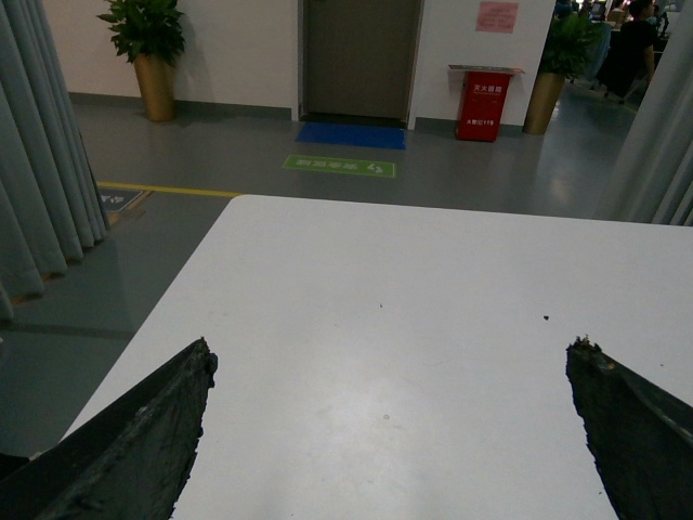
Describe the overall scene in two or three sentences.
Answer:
A white table with a few small specks on it fills the foreground, with two dark, rough-edged gripper fingers reaching in from the lower corners. Behind it is a grey floor with grey curtains at the sides, a door with a blue mat in front, potted plants and a red box with white writing. Part of a person in dark clothing is visible in the background at the upper right.
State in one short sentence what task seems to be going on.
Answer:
No clear task is under way, as the gripper is just held open over the table.
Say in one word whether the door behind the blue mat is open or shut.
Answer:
Shut
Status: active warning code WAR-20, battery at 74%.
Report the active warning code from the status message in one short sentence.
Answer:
The active warning code is WAR-20.
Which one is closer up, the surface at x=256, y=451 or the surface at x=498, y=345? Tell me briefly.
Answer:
The surface at x=256, y=451, I think.
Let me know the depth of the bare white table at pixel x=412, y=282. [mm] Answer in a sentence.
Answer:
I'd say 539 millimeters.
